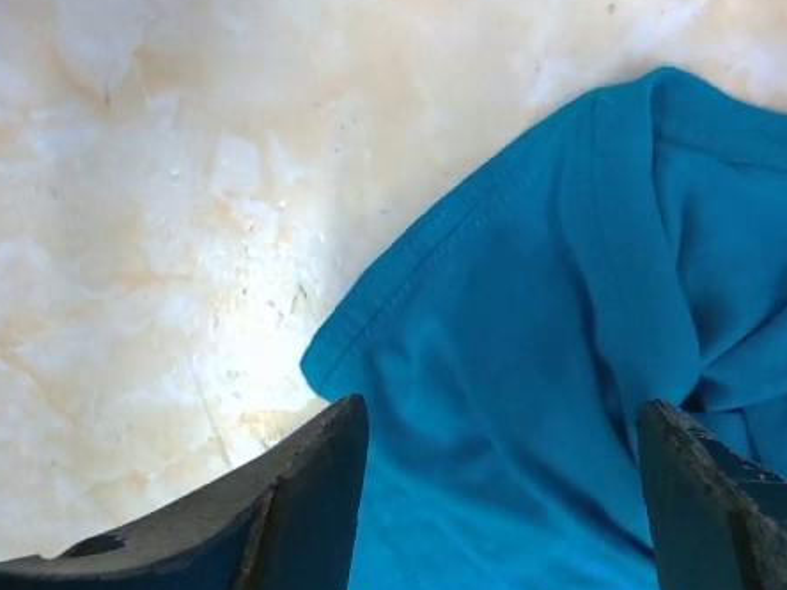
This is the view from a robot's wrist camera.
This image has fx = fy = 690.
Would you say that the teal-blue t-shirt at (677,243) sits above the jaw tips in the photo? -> Yes.
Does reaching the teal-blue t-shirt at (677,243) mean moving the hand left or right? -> Right.
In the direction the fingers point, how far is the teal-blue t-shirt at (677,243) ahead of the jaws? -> 0.043 m.
